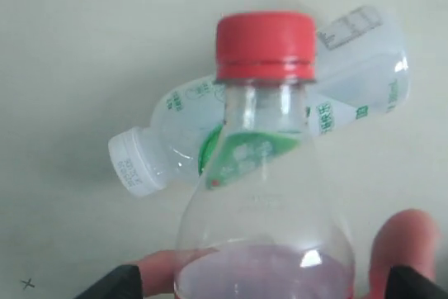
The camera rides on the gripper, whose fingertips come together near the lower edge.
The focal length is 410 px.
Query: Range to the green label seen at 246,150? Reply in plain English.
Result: About 114 mm from the camera.
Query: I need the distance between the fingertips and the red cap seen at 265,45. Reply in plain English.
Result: The red cap seen at 265,45 is 70 mm away.
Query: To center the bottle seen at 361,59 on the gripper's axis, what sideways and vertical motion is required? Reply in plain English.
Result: Move the gripper 53 mm right and 58 mm up.
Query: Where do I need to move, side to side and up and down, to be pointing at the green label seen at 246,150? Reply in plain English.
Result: Go 6 mm left and 42 mm up.
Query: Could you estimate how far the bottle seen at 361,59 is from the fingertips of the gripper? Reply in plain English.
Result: Estimated at 150 mm.
